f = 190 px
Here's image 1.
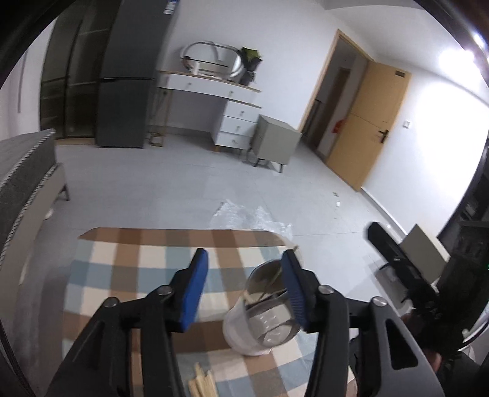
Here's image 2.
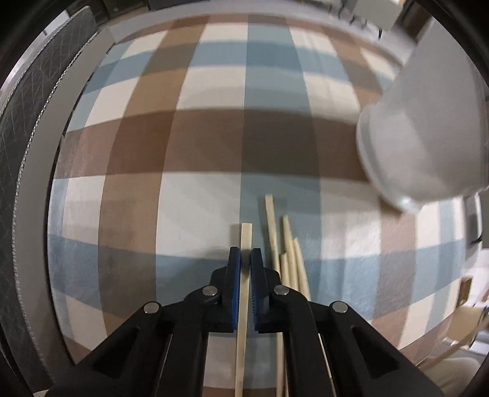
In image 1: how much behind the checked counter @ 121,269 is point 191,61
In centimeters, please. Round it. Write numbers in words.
one hundred six centimetres
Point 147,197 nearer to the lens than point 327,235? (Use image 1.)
yep
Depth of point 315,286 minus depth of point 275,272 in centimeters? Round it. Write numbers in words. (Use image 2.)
four centimetres
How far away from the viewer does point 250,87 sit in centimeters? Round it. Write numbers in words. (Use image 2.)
sixteen centimetres
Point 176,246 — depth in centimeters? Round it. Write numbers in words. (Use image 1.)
forty-six centimetres
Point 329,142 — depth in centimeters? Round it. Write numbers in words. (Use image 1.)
two hundred ninety-four centimetres
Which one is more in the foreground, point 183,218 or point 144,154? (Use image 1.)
point 183,218
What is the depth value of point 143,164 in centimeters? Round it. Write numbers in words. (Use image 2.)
fourteen centimetres
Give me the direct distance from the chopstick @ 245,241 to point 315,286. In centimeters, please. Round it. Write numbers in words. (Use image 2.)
seven centimetres
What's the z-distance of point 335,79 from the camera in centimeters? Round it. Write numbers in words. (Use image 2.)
sixteen centimetres
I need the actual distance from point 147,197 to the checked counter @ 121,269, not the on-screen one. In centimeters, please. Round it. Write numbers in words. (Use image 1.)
eighty centimetres
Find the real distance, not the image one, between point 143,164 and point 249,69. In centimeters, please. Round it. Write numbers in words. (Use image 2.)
fifteen centimetres
